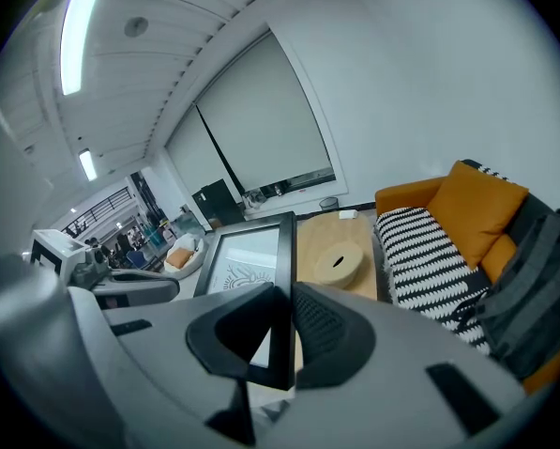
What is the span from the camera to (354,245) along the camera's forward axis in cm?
54.8

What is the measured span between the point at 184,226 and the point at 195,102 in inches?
110.38

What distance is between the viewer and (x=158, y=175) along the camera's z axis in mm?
3341

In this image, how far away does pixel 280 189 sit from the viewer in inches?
86.03

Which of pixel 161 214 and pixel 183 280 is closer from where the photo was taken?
pixel 183 280

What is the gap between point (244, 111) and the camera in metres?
1.653

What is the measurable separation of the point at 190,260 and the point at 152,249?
3.592 meters

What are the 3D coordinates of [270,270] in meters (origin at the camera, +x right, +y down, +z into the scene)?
(-0.008, 0.041, 0.124)

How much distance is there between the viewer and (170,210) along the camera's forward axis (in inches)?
165.48

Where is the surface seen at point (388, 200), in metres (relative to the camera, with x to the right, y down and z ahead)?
(0.713, -0.149, 0.780)

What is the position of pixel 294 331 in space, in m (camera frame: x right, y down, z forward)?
(0.011, 0.088, 0.102)

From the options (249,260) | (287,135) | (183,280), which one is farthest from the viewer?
(183,280)

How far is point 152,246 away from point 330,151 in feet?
20.460

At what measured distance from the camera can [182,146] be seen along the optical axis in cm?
254.2

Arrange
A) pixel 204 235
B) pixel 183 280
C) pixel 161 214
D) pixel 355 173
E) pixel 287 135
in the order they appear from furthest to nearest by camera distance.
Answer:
pixel 161 214, pixel 204 235, pixel 183 280, pixel 287 135, pixel 355 173

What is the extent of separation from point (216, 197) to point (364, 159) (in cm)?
191.8

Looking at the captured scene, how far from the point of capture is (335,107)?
3.653 ft

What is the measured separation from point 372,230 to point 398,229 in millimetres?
241

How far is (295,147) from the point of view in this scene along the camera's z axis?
167.9cm

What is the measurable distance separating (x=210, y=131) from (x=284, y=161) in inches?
60.80

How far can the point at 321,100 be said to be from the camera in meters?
1.133

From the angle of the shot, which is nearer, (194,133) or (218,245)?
(218,245)

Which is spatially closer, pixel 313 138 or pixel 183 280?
pixel 313 138
